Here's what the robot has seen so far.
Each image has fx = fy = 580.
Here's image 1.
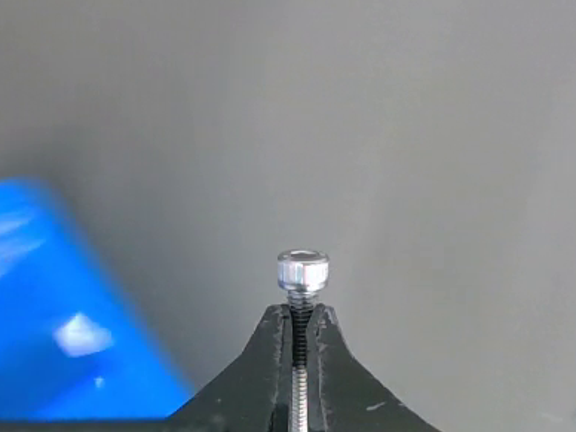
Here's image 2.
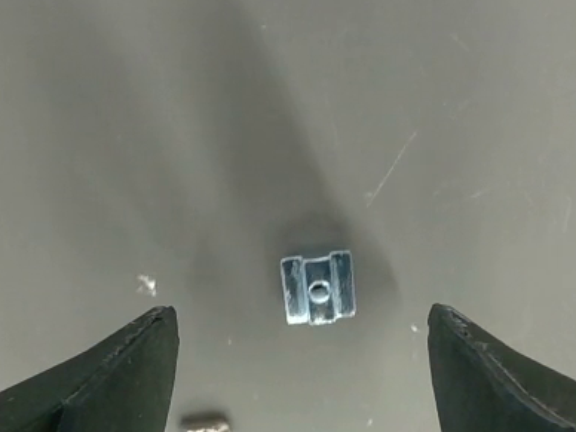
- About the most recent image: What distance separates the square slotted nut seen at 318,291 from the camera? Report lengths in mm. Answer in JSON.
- {"answer_mm": 162}
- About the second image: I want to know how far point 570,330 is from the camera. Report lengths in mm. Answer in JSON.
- {"answer_mm": 173}
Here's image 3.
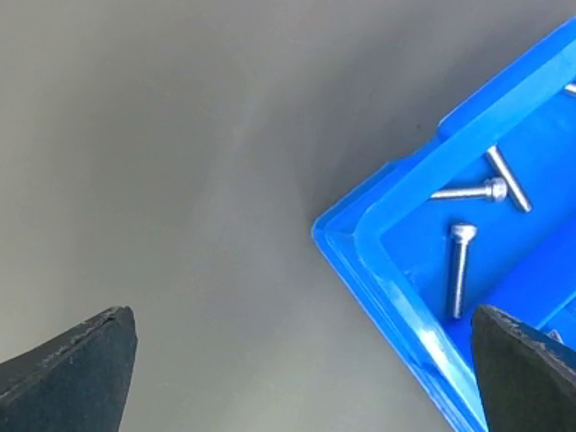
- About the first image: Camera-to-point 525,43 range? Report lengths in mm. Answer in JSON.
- {"answer_mm": 387}
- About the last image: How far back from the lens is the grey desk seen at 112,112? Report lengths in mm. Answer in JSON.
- {"answer_mm": 265}
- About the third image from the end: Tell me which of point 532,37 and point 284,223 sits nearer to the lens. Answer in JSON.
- {"answer": "point 284,223"}
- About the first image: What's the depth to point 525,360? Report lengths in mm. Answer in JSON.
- {"answer_mm": 374}
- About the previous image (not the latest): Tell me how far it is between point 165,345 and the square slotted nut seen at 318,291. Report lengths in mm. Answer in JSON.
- {"answer_mm": 46}
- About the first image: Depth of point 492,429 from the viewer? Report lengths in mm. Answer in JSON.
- {"answer_mm": 364}
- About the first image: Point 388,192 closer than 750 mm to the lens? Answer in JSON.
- {"answer": true}
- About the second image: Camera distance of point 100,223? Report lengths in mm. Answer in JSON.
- {"answer_mm": 156}
